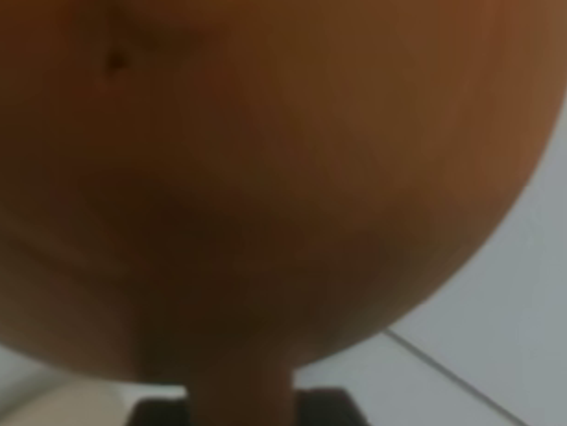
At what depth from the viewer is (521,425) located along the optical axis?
0.541 m

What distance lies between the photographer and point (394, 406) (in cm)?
58.0

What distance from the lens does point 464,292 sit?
0.541 metres

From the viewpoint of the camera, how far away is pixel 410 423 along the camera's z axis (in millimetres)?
576

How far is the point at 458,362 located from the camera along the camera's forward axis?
552mm

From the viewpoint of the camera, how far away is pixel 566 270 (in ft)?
1.669

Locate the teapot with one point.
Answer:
(174, 47)

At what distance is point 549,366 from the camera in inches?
20.63

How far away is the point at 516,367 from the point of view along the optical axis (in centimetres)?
53.4
